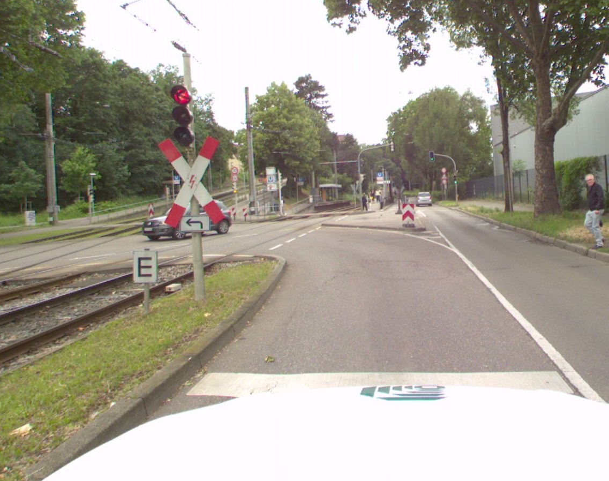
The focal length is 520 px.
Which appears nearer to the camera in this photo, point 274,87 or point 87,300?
point 87,300

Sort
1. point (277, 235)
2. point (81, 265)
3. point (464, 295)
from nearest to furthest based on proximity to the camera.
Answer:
1. point (464, 295)
2. point (81, 265)
3. point (277, 235)

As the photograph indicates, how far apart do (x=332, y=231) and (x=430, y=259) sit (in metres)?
10.5

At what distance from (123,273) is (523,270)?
368 inches

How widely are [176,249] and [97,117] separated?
49827mm

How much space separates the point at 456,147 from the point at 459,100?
32.1 feet

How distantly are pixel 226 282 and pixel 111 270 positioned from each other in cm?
599

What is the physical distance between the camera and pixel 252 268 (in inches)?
421

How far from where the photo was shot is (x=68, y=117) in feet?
235

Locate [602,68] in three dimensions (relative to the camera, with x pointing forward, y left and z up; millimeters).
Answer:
(16572, -10668, 6017)

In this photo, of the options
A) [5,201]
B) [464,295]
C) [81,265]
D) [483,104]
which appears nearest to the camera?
[464,295]

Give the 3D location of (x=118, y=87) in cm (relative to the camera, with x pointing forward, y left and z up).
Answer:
(6906, 2266, 1922)

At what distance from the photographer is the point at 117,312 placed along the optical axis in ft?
28.6

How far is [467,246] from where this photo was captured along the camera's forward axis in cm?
1453

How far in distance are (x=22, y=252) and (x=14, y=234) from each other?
61.6 ft

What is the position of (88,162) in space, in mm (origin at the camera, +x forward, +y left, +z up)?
(57417, 21365, 8082)

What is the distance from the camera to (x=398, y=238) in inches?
692

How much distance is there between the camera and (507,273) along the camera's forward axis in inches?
365

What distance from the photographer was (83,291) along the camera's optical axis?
35.3ft

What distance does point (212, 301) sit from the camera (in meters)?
7.54

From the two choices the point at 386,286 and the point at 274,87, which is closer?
the point at 386,286

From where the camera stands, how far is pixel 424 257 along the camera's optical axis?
12176 mm

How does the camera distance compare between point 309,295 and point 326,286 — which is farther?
point 326,286
